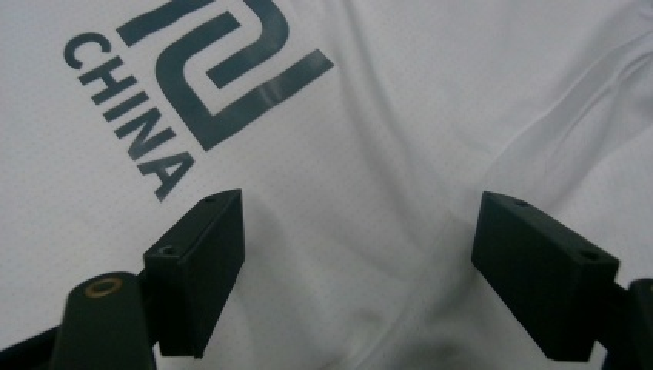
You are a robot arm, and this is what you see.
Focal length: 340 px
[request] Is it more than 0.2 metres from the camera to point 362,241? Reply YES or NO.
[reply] NO
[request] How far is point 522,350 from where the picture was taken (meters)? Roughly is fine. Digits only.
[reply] 0.09
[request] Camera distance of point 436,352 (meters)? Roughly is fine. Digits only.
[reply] 0.11
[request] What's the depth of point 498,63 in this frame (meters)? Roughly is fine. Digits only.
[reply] 0.14
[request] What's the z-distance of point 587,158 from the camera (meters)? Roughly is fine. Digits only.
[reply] 0.13
